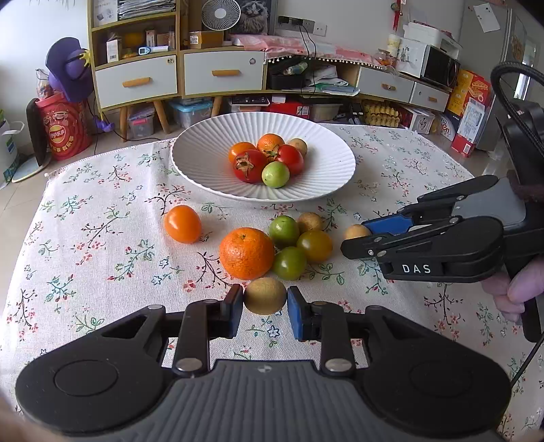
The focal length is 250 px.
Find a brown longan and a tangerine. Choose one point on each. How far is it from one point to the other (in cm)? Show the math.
Brown longan: pixel (265, 296), depth ≈ 14.2 cm
Tangerine: pixel (247, 253), depth ≈ 17.8 cm
Gap across the image ≈ 2.5 cm
Depth gap = 17.8 − 14.2 = 3.6 cm
Total distance = √(gap across the image² + depth gap²) = √(2.5² + 3.6²) = 4.4 cm
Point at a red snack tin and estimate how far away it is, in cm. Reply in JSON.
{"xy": [63, 131], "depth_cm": 82.3}
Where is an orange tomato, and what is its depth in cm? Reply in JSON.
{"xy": [182, 223], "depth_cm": 20.7}
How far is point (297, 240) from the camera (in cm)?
20.8
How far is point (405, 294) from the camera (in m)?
0.193
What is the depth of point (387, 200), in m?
0.285
